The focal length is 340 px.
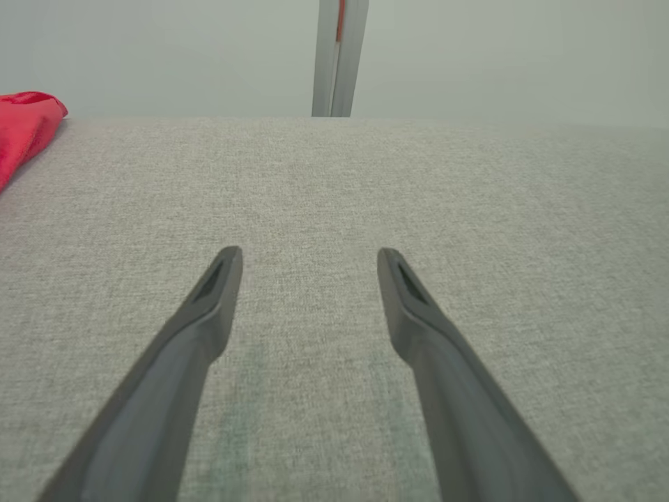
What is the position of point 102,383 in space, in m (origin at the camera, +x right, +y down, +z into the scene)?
(-0.082, 0.047, 0.112)

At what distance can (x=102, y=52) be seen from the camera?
0.47 m

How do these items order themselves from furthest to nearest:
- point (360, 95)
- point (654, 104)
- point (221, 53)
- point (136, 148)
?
point (654, 104) → point (360, 95) → point (221, 53) → point (136, 148)

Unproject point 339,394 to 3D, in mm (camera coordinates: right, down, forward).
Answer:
(2, 51, 123)

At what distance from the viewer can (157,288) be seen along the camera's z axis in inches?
5.61

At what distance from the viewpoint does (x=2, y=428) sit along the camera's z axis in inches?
3.81

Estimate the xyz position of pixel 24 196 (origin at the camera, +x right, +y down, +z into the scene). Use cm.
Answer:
(-18.2, -3.2, 17.7)

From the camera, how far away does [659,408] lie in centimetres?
13.8

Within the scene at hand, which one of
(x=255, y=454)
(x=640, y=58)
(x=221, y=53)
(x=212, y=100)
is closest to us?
(x=255, y=454)

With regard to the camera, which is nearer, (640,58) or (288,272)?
(288,272)

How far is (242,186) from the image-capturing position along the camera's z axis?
0.678 ft

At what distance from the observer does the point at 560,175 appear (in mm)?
268

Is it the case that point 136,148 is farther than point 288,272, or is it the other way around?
point 136,148

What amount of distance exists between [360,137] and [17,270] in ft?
0.81

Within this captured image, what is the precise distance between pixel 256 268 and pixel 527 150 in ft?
0.86

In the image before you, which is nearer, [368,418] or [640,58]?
[368,418]

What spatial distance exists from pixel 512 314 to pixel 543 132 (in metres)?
0.28

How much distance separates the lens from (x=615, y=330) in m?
0.16

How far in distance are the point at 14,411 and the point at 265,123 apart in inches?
10.26

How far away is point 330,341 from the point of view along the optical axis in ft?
0.45

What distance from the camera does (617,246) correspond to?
0.21 m

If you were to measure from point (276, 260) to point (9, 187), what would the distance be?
177 mm

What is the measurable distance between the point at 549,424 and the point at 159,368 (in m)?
0.13
